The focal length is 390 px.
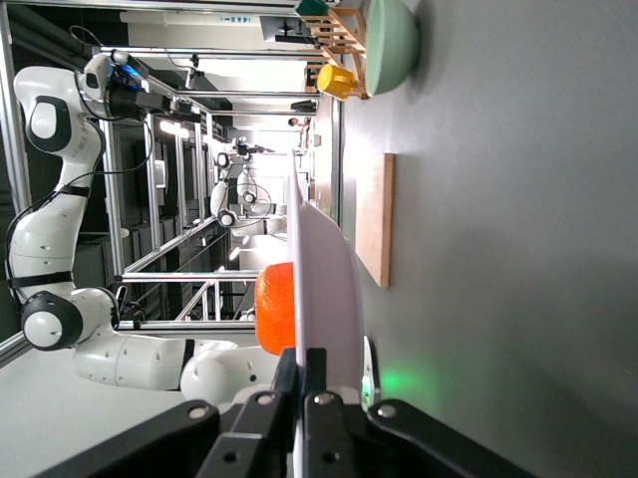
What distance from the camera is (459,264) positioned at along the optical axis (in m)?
0.386

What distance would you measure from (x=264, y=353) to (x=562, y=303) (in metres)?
0.670

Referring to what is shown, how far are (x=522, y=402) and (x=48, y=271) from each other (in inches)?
34.24

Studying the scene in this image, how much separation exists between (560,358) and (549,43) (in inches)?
7.82

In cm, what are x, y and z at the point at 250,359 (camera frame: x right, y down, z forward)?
(-14.6, 24.5, 78.7)

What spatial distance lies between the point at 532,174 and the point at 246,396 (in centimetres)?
67.0

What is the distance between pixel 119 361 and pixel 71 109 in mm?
543

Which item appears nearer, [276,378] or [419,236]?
[276,378]

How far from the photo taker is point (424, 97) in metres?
0.498

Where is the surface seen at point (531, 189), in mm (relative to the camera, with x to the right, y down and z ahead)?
(144, -35, 263)

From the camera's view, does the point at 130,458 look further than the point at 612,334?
No

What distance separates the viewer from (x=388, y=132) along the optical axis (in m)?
0.699

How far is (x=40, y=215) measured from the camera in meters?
0.780

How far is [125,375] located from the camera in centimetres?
80.5

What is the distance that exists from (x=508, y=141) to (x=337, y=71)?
713mm

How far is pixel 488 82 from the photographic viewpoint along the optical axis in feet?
1.066

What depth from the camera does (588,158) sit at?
211 mm

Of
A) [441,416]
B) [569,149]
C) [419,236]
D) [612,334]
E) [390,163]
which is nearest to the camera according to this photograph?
[612,334]

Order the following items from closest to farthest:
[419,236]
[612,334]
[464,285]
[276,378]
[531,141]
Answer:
[276,378], [612,334], [531,141], [464,285], [419,236]

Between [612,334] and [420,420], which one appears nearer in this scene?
[420,420]

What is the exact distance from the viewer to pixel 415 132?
21.16 inches

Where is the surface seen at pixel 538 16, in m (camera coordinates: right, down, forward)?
(0.145, -0.151, 0.256)

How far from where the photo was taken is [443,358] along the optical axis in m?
0.426
